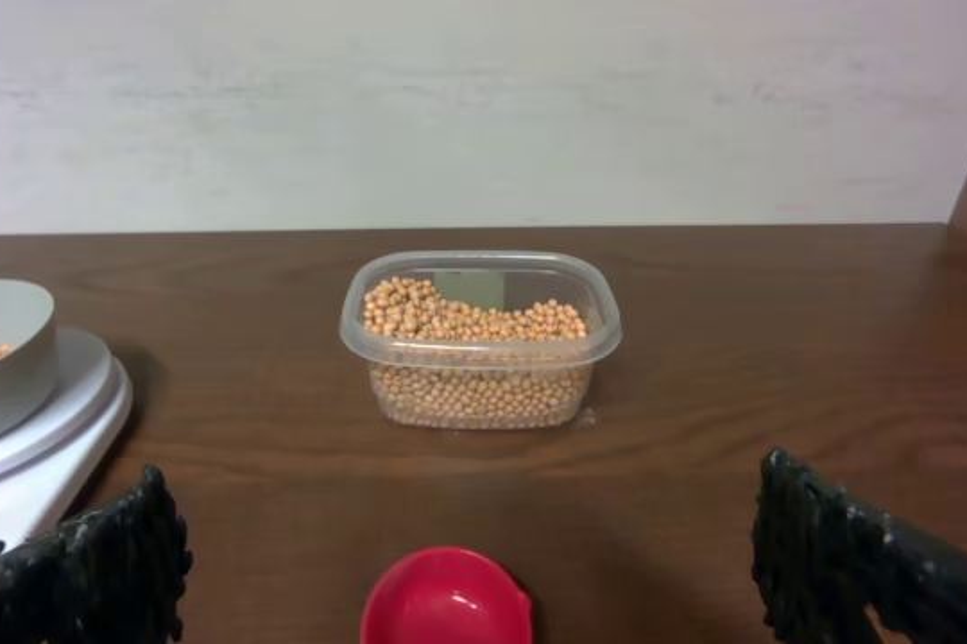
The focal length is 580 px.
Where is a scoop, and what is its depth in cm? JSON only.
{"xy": [446, 598], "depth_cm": 23.5}
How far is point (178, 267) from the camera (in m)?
0.542
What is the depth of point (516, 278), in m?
0.394
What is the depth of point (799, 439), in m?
0.343
